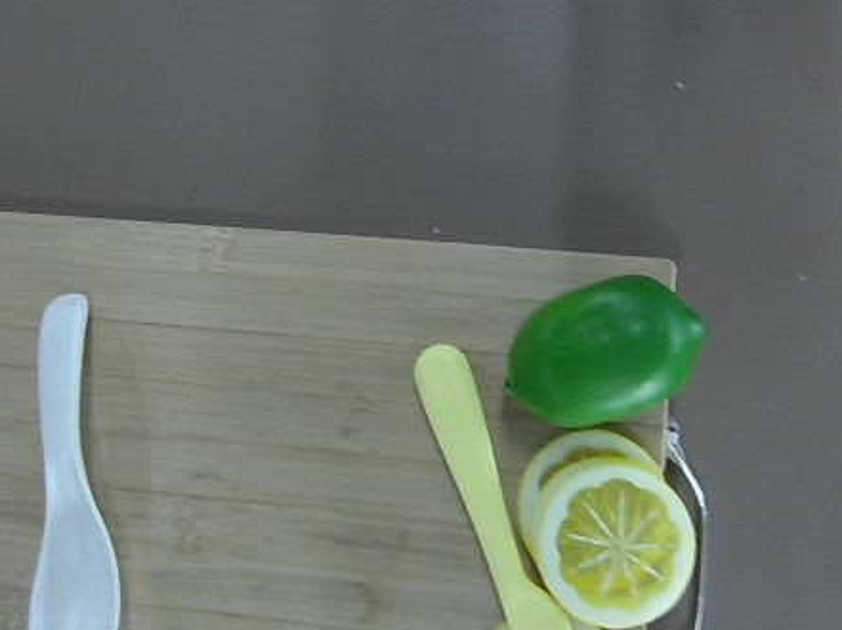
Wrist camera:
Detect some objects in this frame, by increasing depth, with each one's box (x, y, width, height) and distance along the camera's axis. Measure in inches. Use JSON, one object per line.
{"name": "yellow lemon slice", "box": [531, 458, 166, 170], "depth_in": 12.8}
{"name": "yellow lemon slice", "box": [517, 430, 144, 118], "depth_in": 13.2}

